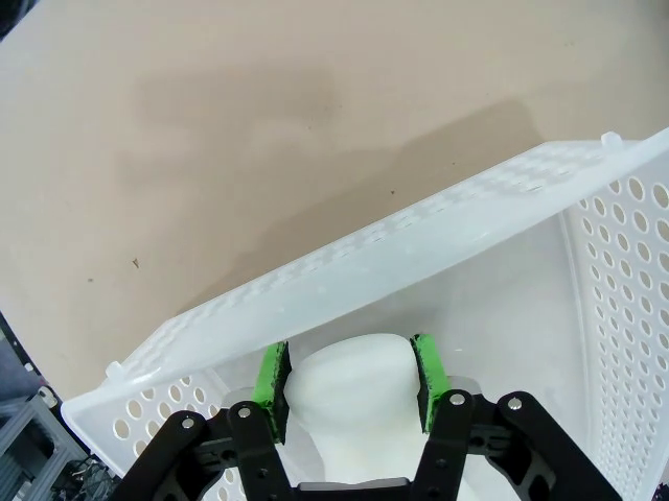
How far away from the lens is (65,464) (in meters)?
1.305

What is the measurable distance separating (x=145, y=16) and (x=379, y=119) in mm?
104

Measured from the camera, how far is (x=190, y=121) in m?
0.133

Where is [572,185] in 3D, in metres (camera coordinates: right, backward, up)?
(0.051, -0.070, 0.015)

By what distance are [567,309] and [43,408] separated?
2014mm

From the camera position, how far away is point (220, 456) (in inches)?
3.78

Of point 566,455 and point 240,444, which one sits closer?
point 566,455

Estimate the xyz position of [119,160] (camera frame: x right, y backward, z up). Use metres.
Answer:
(-0.089, -0.137, 0.040)

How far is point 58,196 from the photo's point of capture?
5.59 inches

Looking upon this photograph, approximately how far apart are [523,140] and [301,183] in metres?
0.090

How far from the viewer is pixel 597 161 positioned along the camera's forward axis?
7.1 cm

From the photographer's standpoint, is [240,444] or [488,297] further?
[488,297]

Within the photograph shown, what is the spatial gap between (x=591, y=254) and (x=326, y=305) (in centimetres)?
13.0

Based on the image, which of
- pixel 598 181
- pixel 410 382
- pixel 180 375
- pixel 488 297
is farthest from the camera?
pixel 488 297

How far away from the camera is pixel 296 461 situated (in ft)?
0.630

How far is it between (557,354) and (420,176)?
12.0 cm

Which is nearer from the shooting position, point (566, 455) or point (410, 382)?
point (566, 455)

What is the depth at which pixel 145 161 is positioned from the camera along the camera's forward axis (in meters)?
0.138

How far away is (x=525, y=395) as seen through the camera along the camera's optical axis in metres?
0.098

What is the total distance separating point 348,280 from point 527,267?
10.9 cm

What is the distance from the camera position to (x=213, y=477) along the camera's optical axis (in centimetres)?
9.4

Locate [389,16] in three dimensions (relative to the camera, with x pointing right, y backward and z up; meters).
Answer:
(0.020, -0.118, 0.088)

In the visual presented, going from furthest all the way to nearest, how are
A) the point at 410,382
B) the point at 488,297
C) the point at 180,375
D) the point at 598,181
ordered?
the point at 488,297, the point at 410,382, the point at 180,375, the point at 598,181
